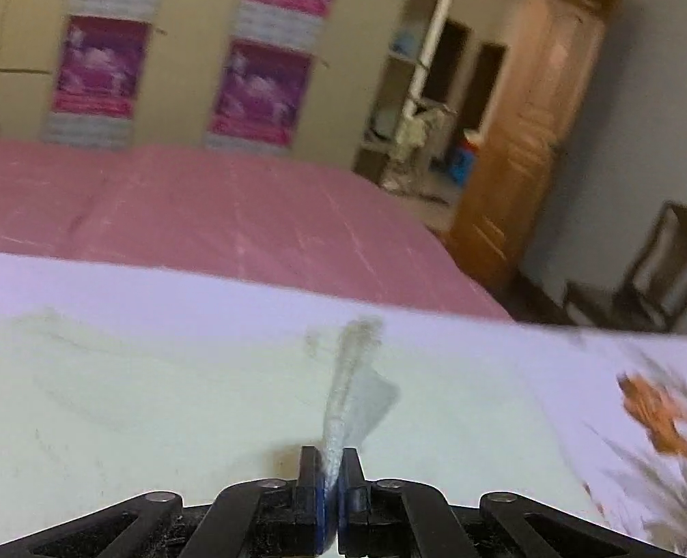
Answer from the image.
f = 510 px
- What's the z-distance of point (514, 181) from the camera?
- 309cm
- nearer the camera? point (681, 391) or point (655, 97)
- point (681, 391)
- 400cm: is point (679, 247) farther than that from the camera? Reply YES or NO.
- NO
